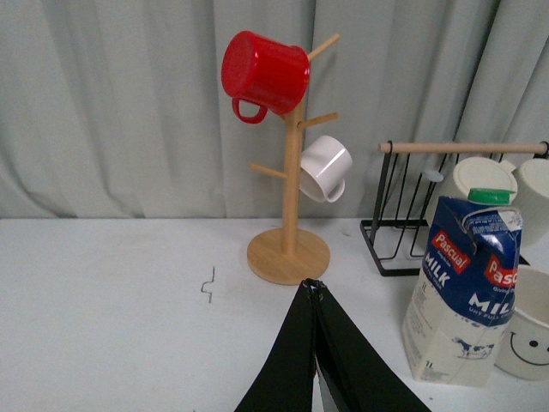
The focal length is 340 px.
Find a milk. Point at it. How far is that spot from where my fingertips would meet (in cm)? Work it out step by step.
Where the fingertips would meet: pixel (304, 283), depth ~ 10.2 cm
Milk: pixel (467, 291), depth ~ 28.5 cm
Ahead = object depth - fingertip depth = 28.5 - 10.2 = 18.3 cm
Right of the fingertips ~ 15.2 cm
Down from the fingertips ~ 4.6 cm
Total distance = sqrt(ahead**2 + right**2 + down**2) = sqrt(18.3**2 + 15.2**2 + 4.6**2) = 24.2 cm
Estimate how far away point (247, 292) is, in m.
0.47
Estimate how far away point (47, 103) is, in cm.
46.4
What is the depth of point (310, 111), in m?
0.48
